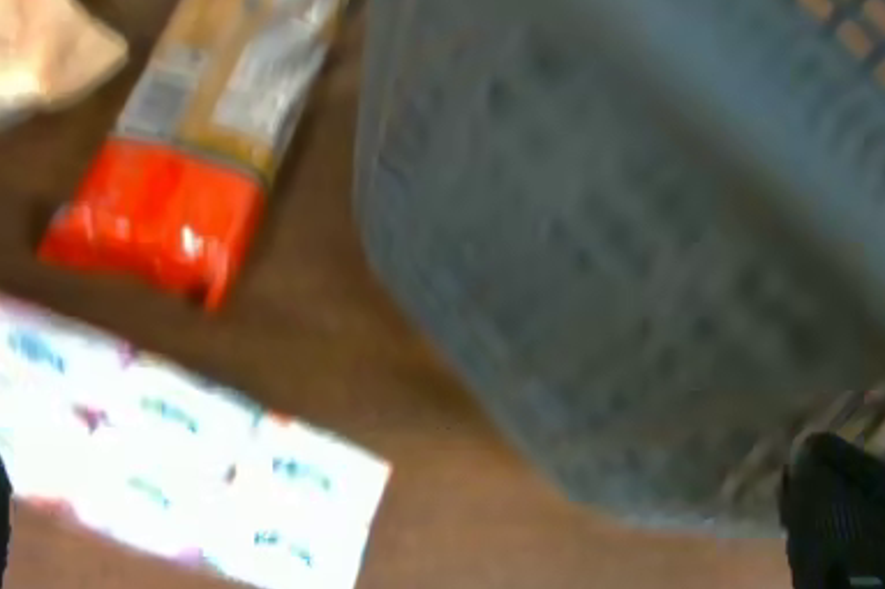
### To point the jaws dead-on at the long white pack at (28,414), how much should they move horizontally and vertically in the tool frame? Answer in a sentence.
Move the gripper 14 centimetres left and 11 centimetres down.

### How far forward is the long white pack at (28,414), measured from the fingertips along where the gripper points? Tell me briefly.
Close to 14 centimetres.

